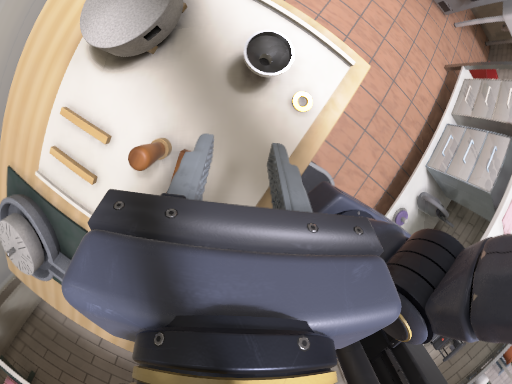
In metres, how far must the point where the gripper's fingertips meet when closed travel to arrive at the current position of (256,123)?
0.124

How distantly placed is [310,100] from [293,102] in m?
0.024

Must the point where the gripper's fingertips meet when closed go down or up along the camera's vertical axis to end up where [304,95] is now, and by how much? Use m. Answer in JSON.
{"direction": "up", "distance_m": 0.094}

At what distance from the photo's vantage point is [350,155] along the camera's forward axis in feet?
3.804

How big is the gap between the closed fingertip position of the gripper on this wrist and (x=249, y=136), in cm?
12.2

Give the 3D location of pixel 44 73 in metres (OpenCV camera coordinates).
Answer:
(-0.369, -0.207, 0.203)

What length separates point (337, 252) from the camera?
0.228 feet

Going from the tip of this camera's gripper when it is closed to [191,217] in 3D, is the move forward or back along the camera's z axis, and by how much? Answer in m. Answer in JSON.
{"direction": "back", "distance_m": 0.090}

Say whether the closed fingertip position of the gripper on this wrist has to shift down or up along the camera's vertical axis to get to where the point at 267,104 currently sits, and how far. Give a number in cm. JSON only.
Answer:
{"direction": "up", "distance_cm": 8.1}

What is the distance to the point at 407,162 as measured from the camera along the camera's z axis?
1207mm

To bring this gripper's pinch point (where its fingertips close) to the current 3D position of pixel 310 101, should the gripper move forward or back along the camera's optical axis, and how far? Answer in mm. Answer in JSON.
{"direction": "forward", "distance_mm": 100}

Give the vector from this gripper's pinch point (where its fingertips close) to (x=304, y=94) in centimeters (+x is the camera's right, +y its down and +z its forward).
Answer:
(7.4, -9.5, 9.6)

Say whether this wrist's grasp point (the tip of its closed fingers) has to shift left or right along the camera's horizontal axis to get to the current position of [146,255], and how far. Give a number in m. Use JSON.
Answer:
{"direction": "left", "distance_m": 0.020}

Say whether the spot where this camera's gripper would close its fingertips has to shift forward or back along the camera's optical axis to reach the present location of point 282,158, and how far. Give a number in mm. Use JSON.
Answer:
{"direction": "back", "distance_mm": 21}

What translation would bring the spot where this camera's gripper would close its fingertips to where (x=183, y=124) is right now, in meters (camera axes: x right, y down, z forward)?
(-0.084, -0.056, 0.101)

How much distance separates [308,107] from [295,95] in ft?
0.077

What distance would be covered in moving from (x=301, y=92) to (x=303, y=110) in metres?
0.024

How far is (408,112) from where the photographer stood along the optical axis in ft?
3.576

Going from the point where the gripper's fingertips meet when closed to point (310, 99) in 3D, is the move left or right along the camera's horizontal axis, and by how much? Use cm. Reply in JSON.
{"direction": "right", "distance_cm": 8.3}

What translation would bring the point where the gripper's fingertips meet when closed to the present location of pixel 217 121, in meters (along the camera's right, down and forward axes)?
(-0.039, -0.059, 0.105)
